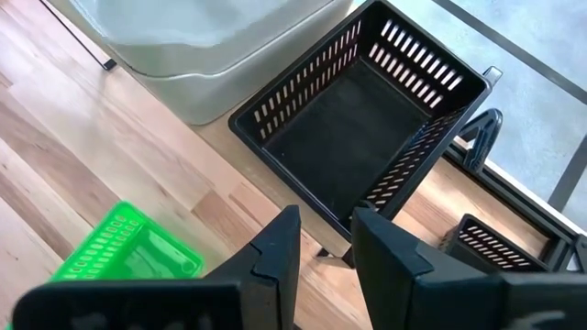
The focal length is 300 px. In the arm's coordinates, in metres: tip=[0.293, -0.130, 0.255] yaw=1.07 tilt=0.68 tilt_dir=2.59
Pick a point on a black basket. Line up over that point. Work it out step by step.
Black basket: at (358, 120)
Spot straight below the gripper: (298, 250)
Error right in the image ≈ 0.044 m
Error up in the image ≈ 0.097 m
Image right, in the arm's axes = (cos(yaw), sin(yaw)) = (cos(1.07), sin(1.07)) = (0.480, 0.877)
Image up, in the arm's axes = (-sin(yaw), cos(yaw)) = (-0.877, 0.480)
Move = error right × image right + error up × image up = 0.044 × (0.480, 0.877) + 0.097 × (-0.877, 0.480) = (-0.064, 0.085) m
New position = tip + move = (0.293, -0.130) + (-0.064, 0.085) = (0.229, -0.045) m
Distance to move = √((-0.064)² + 0.085²) = 0.106 m
Already lined up (within 0.02 m)? 0.106 ≥ 0.02, so no
